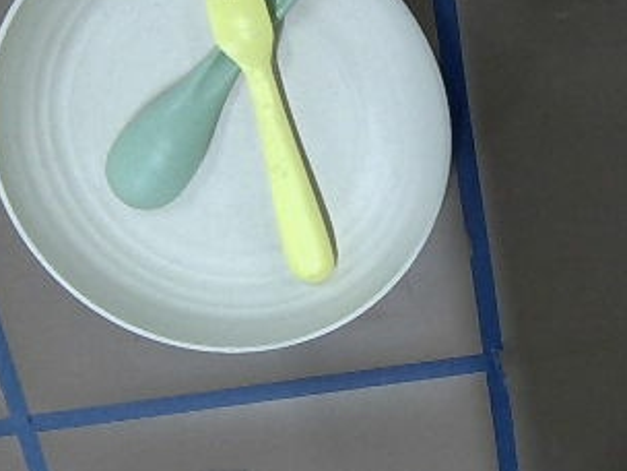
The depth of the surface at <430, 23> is 42.6 centimeters.
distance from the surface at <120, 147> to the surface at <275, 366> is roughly 13.4 centimeters
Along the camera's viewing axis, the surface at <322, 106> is 44.1 centimeters out.
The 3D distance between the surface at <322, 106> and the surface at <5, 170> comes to 14.3 centimeters.
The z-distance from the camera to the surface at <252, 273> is 47.5 centimeters.
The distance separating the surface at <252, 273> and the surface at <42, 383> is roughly 12.7 centimeters.
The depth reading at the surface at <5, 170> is 45.1 centimeters.
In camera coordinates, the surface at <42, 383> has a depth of 51.5 centimeters.
